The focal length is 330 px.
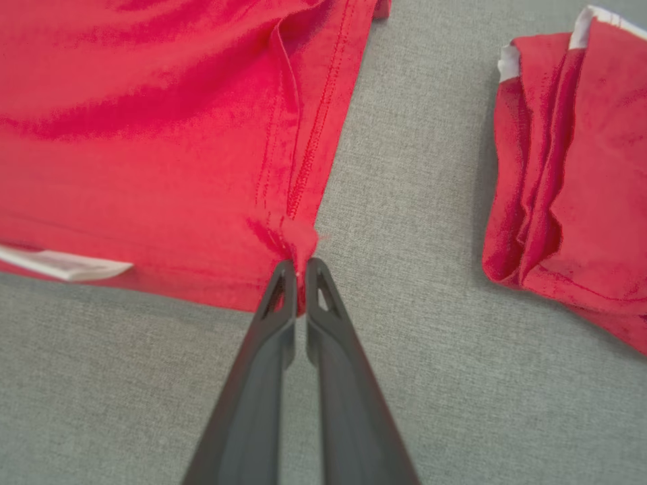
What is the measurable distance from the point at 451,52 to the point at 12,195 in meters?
0.28

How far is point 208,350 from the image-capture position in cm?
16.9

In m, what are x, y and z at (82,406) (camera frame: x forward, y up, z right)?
(0.160, -0.087, -0.126)

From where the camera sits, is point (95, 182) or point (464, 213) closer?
point (95, 182)

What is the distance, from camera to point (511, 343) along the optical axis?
18.8cm

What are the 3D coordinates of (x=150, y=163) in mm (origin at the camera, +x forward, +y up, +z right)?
(177, 45, -97)

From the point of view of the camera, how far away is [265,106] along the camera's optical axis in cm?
18.9

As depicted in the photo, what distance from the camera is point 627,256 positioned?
0.17 m

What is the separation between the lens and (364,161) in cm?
19.9

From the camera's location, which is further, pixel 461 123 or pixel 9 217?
pixel 461 123

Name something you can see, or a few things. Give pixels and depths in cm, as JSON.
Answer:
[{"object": "folded garment", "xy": [604, 181], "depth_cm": 17.6}]

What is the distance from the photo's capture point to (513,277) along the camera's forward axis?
16.8cm

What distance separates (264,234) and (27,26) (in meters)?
0.19

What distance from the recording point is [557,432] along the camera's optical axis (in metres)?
0.18

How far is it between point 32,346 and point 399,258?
206 mm

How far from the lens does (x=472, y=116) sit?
0.22 metres

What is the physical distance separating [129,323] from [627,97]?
287 millimetres
